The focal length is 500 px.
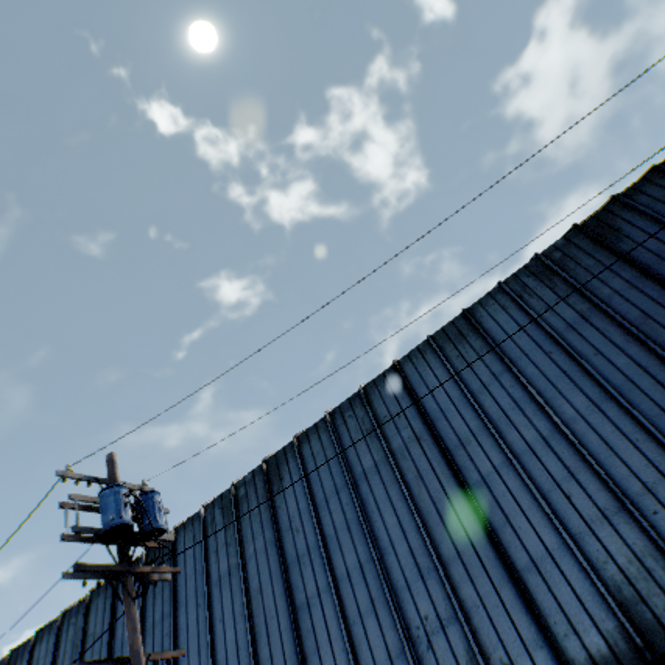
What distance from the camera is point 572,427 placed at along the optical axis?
1198 centimetres

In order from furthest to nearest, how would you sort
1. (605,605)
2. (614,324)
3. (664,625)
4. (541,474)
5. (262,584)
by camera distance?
(262,584)
(614,324)
(541,474)
(605,605)
(664,625)

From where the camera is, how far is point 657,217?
44.2ft

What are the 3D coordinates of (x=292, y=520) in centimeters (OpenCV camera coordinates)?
(-121, 575, 1562)

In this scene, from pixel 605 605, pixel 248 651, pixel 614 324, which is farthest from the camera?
pixel 248 651

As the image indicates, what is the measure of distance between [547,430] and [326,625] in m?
7.48

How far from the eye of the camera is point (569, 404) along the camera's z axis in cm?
1233

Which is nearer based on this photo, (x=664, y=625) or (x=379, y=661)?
(x=664, y=625)

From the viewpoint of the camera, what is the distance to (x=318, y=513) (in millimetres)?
15178

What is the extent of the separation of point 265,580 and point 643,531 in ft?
33.3

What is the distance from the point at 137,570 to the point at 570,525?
889 cm

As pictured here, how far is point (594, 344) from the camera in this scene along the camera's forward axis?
12749 mm

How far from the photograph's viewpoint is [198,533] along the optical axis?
17.8 m

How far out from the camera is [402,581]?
12.5 m

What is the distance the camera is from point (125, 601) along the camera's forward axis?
917 cm

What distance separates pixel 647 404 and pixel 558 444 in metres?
2.18

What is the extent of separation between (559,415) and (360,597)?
682cm

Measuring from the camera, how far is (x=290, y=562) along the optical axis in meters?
14.8

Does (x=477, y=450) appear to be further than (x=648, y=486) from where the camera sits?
Yes

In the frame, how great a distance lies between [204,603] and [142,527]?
8.22 meters

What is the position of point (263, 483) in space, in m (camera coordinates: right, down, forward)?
(-2.28, 5.08, 17.22)

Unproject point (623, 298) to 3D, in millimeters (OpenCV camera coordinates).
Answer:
(7771, -915, 12939)

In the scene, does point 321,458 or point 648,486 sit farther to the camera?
point 321,458
